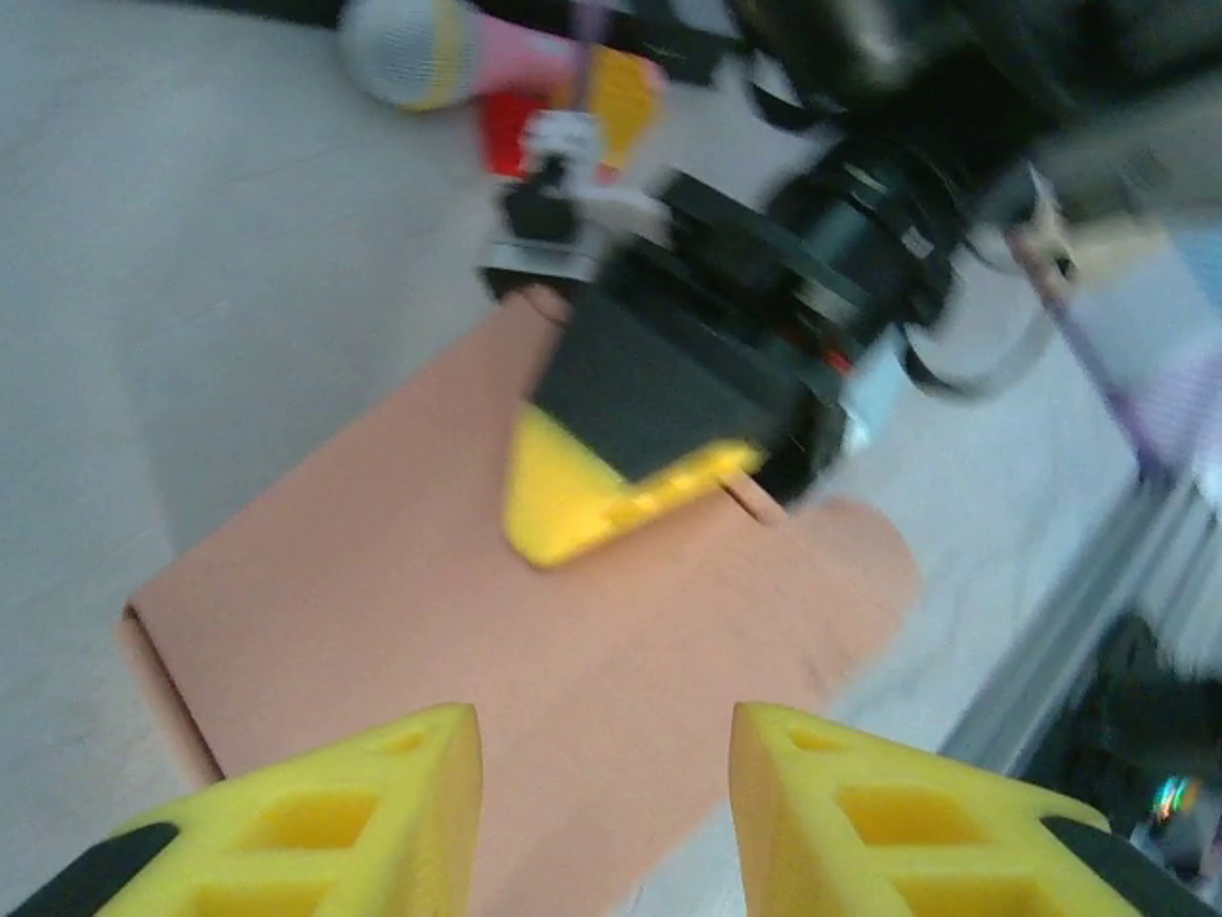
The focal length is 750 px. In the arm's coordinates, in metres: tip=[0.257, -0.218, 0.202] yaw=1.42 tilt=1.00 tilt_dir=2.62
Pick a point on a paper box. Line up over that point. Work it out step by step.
Paper box: at (478, 631)
Spot straight below the gripper: (317, 787)
Offset right in the image ≈ 0.015 m
Offset up in the image ≈ 0.033 m
Image right, in the arm's axes = (cos(yaw), sin(yaw)) = (cos(1.42), sin(1.42)) = (0.150, 0.989)
Image up, in the arm's axes = (-sin(yaw), cos(yaw)) = (-0.989, 0.150)
Move = offset right × image right + offset up × image up = 0.015 × (0.150, 0.989) + 0.033 × (-0.989, 0.150) = (-0.030, 0.020) m
Target = tip + move = (0.257, -0.218) + (-0.030, 0.020) = (0.227, -0.198) m
Length of the move = √((-0.030)² + 0.020²) = 0.036 m
Lined up before moving (within 0.02 m)? 0.036 ≥ 0.02, so no
